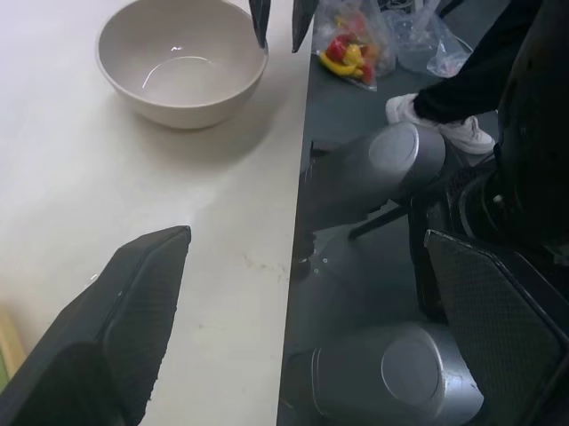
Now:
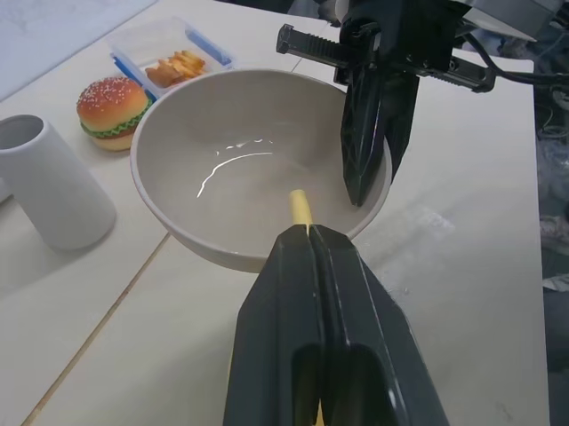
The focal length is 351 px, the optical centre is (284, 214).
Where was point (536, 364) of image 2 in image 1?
[295, 195]
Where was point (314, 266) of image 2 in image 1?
on the gripper
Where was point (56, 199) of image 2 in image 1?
out of view
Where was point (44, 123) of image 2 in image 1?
out of view
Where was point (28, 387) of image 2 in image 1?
out of view
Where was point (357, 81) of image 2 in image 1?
moved
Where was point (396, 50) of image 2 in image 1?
out of view
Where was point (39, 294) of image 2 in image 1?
out of view
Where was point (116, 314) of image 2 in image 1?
out of view
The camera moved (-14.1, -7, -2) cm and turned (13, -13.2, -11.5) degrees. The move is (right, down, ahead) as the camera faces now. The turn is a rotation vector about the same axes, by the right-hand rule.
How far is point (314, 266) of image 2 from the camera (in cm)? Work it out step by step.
Same point in image 1: it moves with the camera, so can't triangulate
Depth by eye ≈ 7.0 cm
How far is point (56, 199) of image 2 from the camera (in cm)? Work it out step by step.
Same point in image 1: out of view, so can't triangulate
Depth by eye ≈ 29.9 cm
